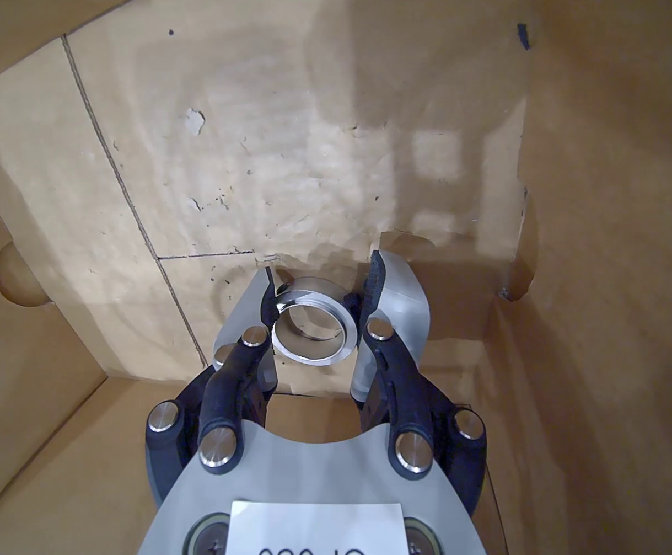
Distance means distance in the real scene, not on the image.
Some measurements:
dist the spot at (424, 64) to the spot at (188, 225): 42.9 cm.
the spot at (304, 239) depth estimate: 43.0 cm.
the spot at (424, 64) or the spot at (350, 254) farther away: The spot at (350, 254).
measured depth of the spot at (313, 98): 32.5 cm.
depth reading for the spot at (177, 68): 31.9 cm.
